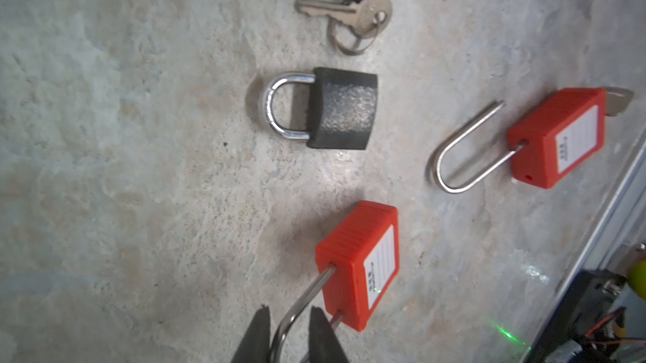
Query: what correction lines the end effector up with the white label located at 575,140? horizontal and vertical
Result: 17.0 centimetres to the right; 4.1 centimetres up.
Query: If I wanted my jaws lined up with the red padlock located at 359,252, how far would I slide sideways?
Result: 3.0 centimetres to the right.
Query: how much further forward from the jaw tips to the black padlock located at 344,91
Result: Approximately 4.5 centimetres.
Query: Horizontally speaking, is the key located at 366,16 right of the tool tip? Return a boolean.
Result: True
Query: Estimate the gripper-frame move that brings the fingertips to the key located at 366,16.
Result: 3.4 centimetres to the right; 9.8 centimetres up; 6.1 centimetres forward.
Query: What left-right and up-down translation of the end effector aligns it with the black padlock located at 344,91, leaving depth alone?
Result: 2.4 centimetres to the right; 7.1 centimetres up.
